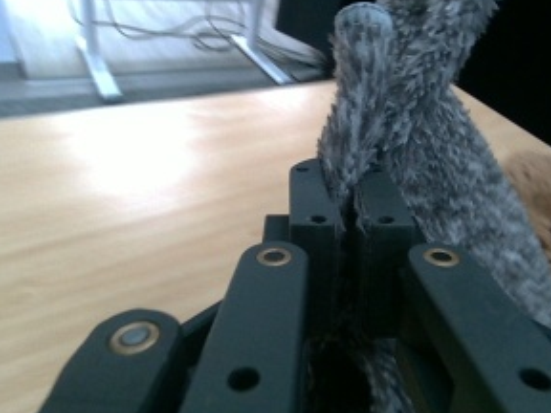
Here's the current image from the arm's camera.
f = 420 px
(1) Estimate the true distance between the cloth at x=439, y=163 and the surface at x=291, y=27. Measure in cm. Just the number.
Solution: 205.8
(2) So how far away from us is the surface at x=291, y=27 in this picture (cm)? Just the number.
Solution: 199.5
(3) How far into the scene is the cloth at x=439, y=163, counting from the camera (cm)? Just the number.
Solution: 12.3
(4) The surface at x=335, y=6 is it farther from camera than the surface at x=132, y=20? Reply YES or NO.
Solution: NO
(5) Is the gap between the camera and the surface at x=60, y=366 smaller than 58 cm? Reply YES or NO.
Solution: YES
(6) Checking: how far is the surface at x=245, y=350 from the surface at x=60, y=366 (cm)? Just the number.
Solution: 22.5
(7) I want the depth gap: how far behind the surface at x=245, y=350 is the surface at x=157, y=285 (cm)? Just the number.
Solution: 23.0
